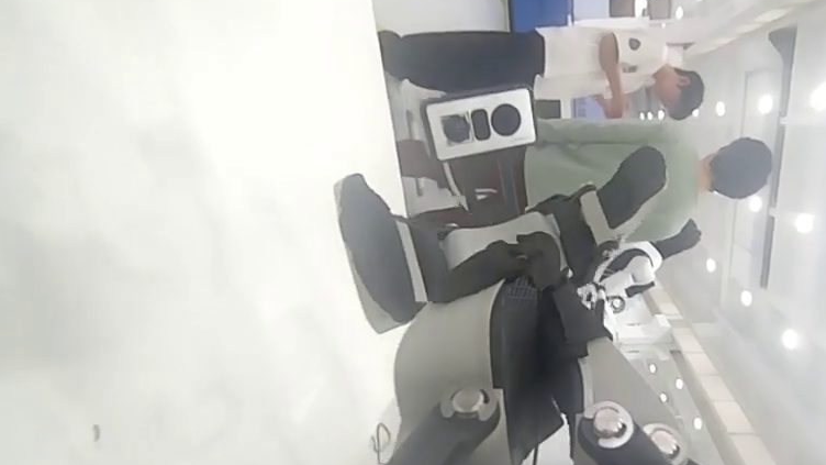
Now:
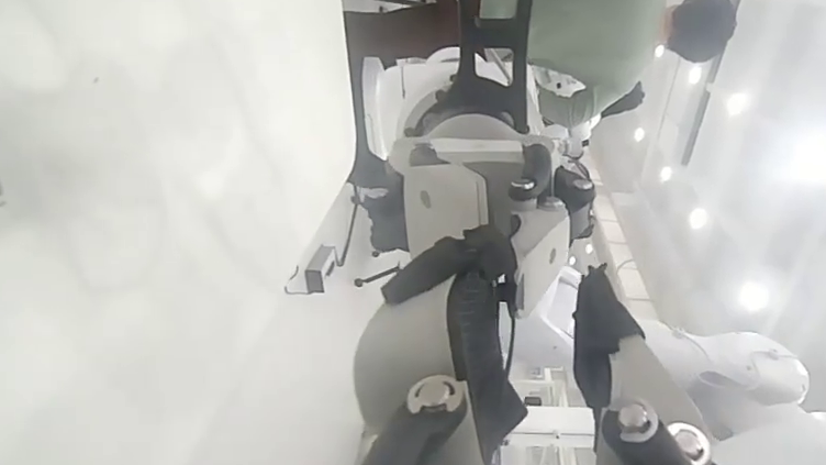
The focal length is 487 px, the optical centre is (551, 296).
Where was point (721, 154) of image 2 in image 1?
[800, 272]
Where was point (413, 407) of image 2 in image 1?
moved
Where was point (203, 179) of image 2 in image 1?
[275, 388]
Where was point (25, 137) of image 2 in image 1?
[126, 386]
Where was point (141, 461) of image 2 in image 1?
out of view
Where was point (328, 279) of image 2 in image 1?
hidden
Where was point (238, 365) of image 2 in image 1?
out of view
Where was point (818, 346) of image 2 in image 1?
out of view
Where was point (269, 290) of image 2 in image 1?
out of view
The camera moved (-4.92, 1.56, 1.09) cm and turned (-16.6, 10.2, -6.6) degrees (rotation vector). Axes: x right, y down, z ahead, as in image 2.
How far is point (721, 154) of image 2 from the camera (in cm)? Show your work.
In image 1: (800, 272)
Lens distortion: small
Corrected for the turn = (800, 272) rotated by (16.6, -10.2, 6.6) degrees = (717, 156)
Disparity in x = 717 - 721 = -4 px, too small to triangulate
Estimated depth ≈ 556.6 cm
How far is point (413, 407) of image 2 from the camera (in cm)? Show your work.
In image 1: it moved, so can't triangulate
Estimated depth ≈ 9.5 cm
